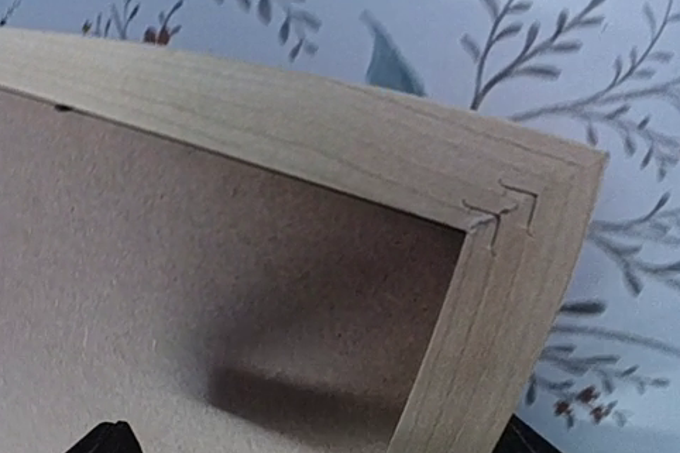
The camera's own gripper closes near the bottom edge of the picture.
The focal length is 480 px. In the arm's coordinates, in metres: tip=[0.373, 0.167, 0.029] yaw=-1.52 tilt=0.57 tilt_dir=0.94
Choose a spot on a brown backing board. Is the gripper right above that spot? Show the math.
Brown backing board: at (62, 273)
Going straight down, the gripper lands at: (329, 422)
Error right in the image ≈ -0.085 m
Error up in the image ≈ 0.029 m
Image right, in the arm's axes = (cos(yaw), sin(yaw)) = (cos(-1.52), sin(-1.52)) = (0.051, -0.999)
Image up, in the arm's axes = (-sin(yaw), cos(yaw)) = (0.999, 0.051)
Move = error right · image right + error up · image up = -0.085 · (0.051, -0.999) + 0.029 · (0.999, 0.051) = (0.025, 0.086) m
Goal = tip + move = (0.373, 0.167) + (0.025, 0.086) = (0.398, 0.253) m
Distance to move = √(0.025² + 0.086²) = 0.090 m
Lined up (within 0.02 m)? 0.090 ≥ 0.02, so no
